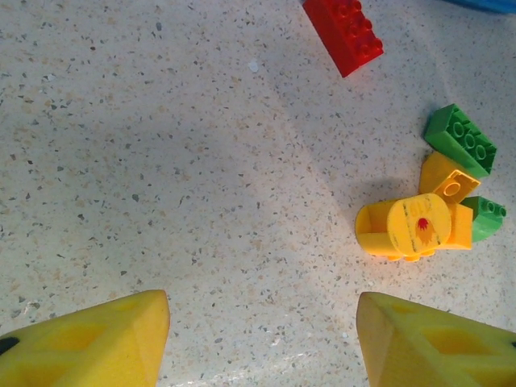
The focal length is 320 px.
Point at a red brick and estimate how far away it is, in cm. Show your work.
Position in the image: (343, 32)
Edge pixels: (322, 40), (365, 16)
Apparent size = sqrt((365 - 322)^2 + (40 - 16)^2) = 49 px
Real size ≈ 3.7 cm
Depth = focal length * real size / apparent size = 320 * 3.7 / 49 = 24.2 cm
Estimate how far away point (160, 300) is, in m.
0.086
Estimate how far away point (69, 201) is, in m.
0.157
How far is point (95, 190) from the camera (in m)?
0.162
